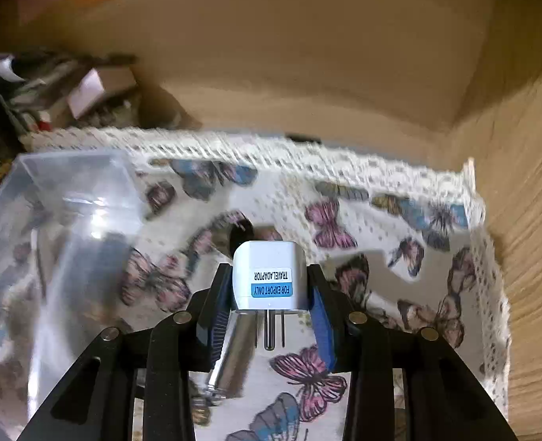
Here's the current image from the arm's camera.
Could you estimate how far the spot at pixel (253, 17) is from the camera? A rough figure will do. about 8 inches
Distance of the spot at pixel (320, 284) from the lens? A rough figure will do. about 4 inches
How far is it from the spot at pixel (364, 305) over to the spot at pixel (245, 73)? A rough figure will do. about 11 inches
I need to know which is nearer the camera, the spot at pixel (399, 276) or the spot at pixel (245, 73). the spot at pixel (399, 276)
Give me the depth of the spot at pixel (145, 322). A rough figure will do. about 6 inches
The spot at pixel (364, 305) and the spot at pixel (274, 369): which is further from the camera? the spot at pixel (364, 305)
